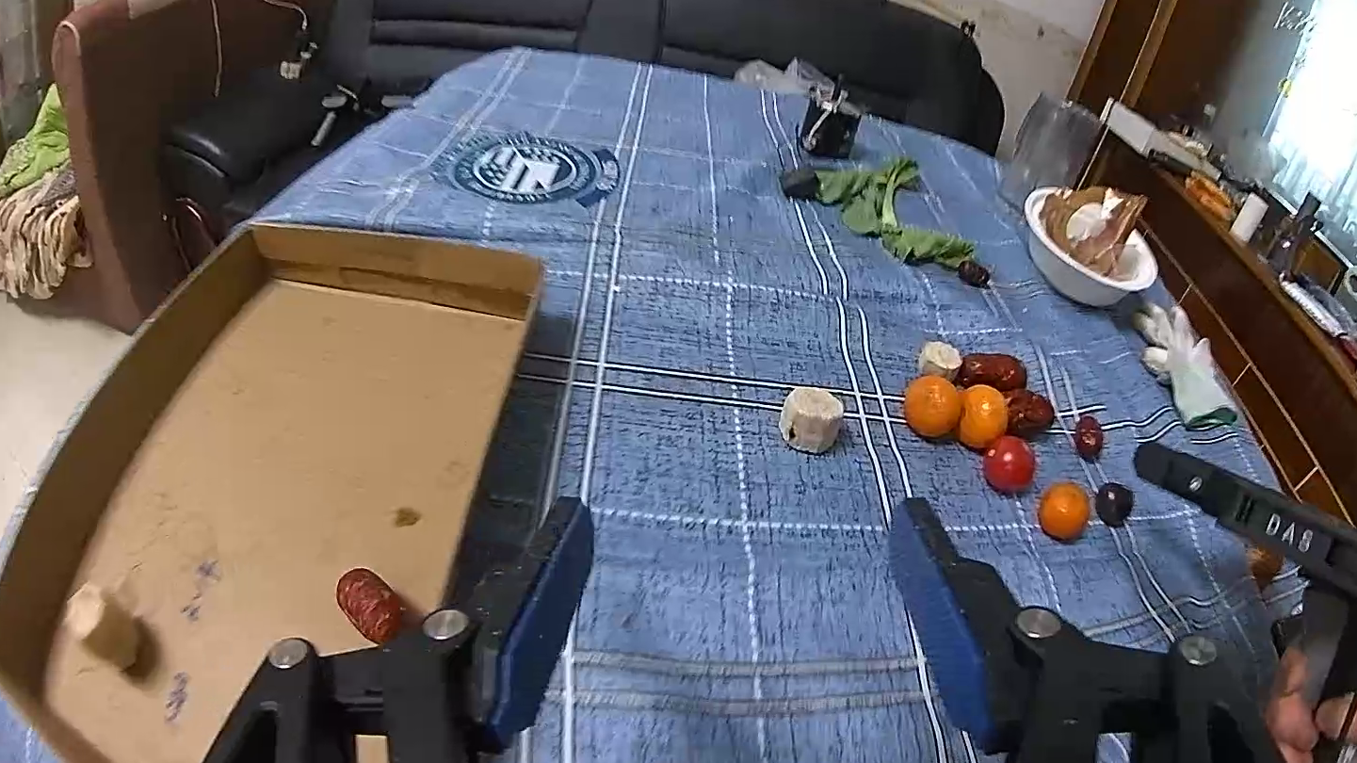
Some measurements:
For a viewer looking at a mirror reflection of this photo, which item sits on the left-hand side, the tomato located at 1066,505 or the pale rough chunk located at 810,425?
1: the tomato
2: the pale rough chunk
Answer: 1: the tomato
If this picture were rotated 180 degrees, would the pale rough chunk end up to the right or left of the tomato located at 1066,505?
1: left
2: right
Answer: 2: right
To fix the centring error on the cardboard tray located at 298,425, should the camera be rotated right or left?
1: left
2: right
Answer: 1: left
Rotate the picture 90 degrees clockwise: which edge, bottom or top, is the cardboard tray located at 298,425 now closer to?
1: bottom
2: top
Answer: 2: top
